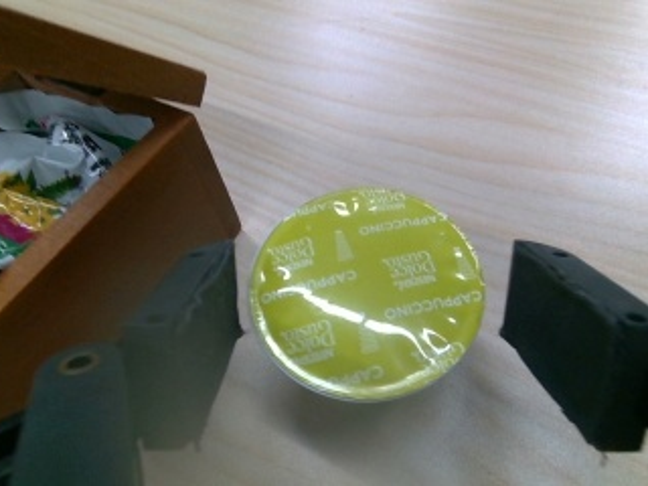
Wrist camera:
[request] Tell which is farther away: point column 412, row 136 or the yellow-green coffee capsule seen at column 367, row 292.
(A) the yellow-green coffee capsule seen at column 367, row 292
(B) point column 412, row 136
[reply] B
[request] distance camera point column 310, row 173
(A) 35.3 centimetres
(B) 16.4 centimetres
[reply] B
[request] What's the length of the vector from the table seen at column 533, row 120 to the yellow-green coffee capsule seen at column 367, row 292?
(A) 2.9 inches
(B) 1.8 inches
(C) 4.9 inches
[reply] C
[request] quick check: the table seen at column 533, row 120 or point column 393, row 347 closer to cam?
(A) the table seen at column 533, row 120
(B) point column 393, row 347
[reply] B
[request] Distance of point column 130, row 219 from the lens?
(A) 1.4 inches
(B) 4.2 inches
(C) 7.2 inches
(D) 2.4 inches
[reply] B
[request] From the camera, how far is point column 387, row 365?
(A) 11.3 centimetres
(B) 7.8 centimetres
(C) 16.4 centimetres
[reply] B
